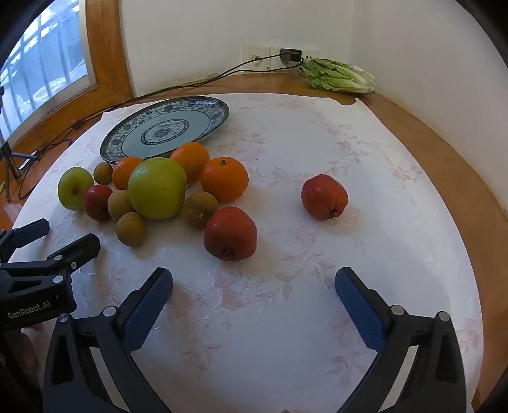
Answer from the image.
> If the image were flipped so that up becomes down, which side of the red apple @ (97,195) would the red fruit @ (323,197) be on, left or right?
right
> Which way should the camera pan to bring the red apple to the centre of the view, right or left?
left
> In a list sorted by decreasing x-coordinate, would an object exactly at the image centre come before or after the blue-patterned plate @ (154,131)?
before
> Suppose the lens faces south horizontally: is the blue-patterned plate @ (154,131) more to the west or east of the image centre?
east
